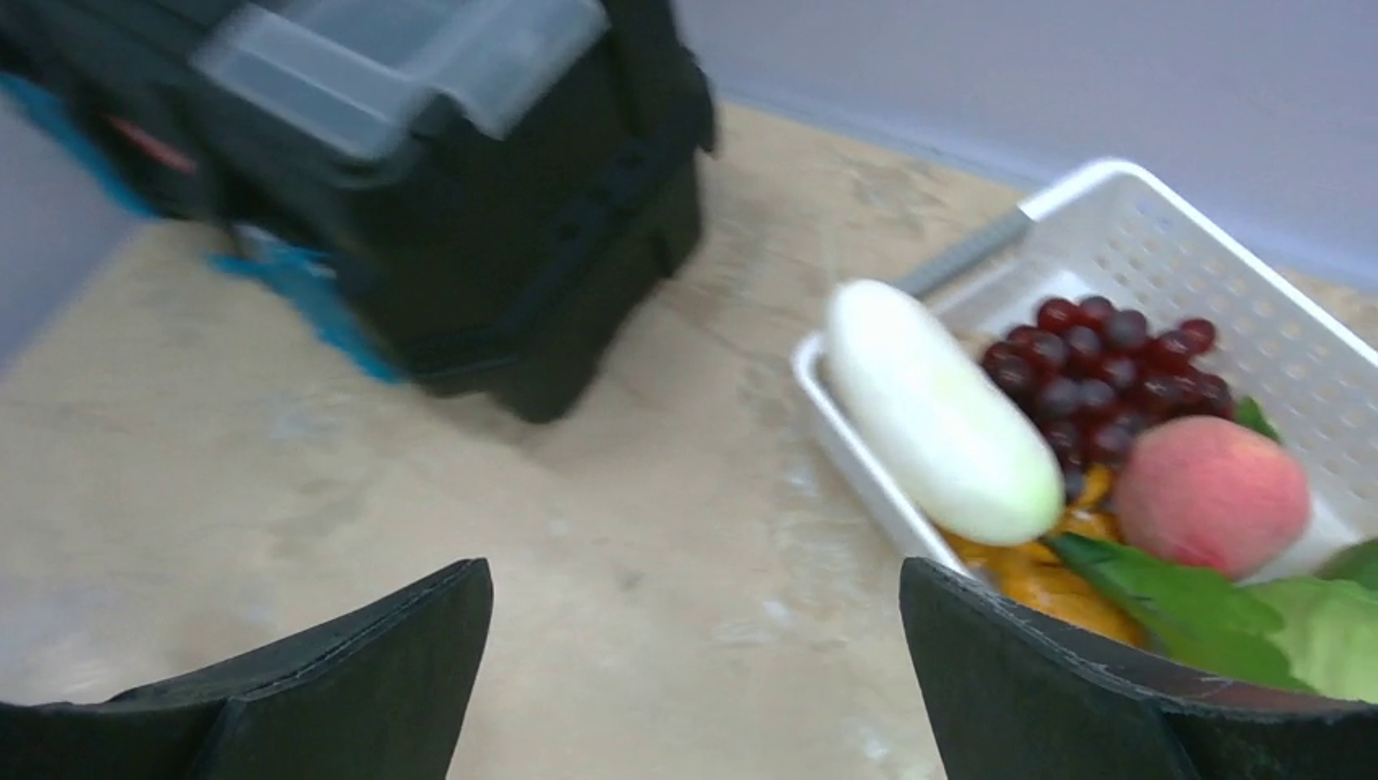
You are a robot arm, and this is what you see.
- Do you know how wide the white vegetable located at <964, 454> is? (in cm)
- Around 5.8cm, I'd say.
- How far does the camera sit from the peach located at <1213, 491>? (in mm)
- It's about 299mm away.
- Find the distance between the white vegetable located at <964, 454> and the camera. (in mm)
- The camera is 282mm from the white vegetable located at <964, 454>.
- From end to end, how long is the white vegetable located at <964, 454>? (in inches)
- Roughly 5.1in.
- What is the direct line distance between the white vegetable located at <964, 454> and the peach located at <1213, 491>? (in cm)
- Close to 11.6cm.
